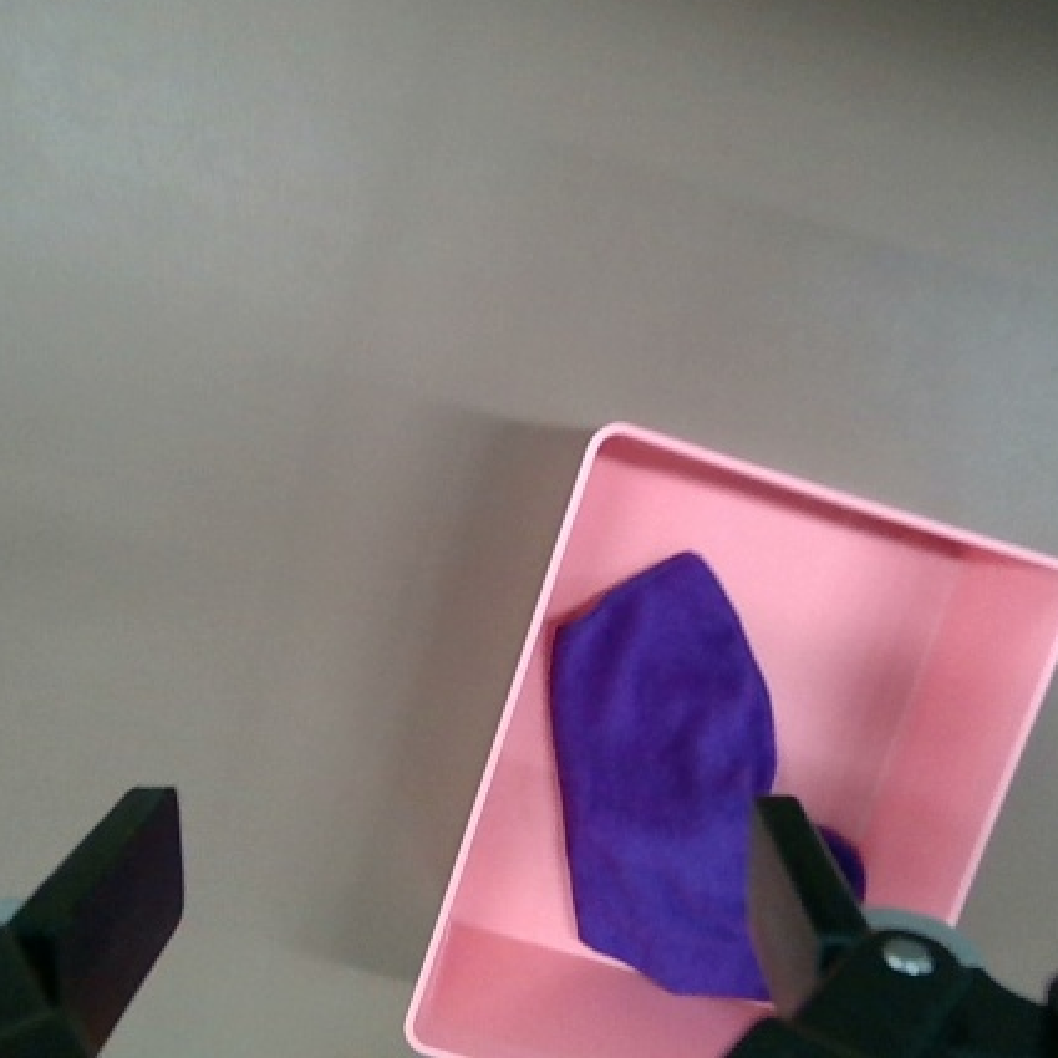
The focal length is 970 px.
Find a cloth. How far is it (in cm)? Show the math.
Position in the image: (670, 772)
Opposite edges: (643, 570), (694, 995)
Span in pixels = √((694 - 643)² + (995 - 570)²) = 428 px
Real span ≈ 24.7 cm
Distance = focal length × real span / span in pixels = 970 × 24.7 / 428 = 56.0 cm
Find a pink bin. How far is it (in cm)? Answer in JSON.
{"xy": [982, 710], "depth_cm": 49.4}
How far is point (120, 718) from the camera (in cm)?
54.7
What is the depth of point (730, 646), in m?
0.542
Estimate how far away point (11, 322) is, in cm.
52.1
